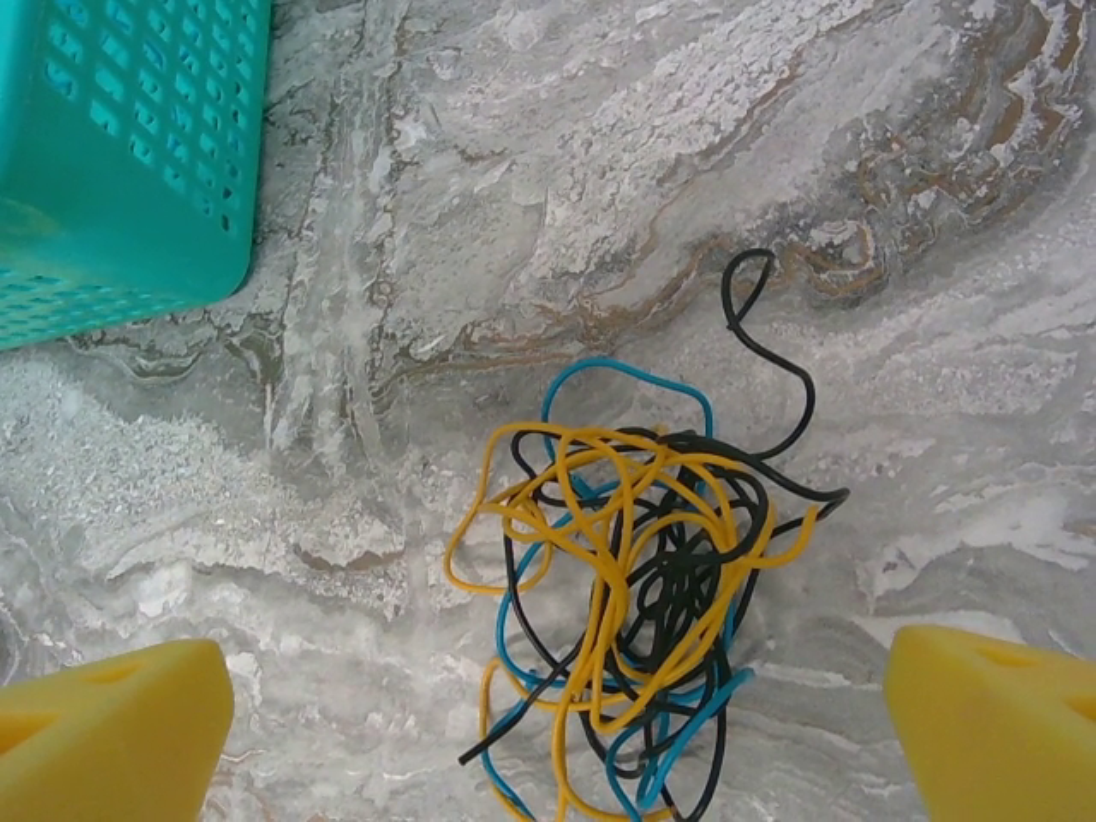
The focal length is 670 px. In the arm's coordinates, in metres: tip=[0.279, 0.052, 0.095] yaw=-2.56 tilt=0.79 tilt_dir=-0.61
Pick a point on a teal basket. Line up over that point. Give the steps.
Teal basket: pixel (131, 98)
Going straight down, the gripper lands at: (660, 638)
Offset right in the image ≈ -0.123 m
Offset up in the image ≈ 0.142 m
Image right, in the arm's axes = (cos(yaw), sin(yaw)) = (cos(-2.56), sin(-2.56)) = (-0.836, -0.549)
Image up, in the arm's axes = (-sin(yaw), cos(yaw)) = (0.549, -0.836)
Move = offset right · image right + offset up · image up = -0.123 · (-0.836, -0.549) + 0.142 · (0.549, -0.836) = (0.181, -0.051) m
New position = tip + move = (0.279, 0.052) + (0.181, -0.051) = (0.460, 0.001) m
Distance to move = √(0.181² + (-0.051)²) = 0.188 m
Lined up to begin with (within 0.02 m)? 0.188 ≥ 0.02, so no
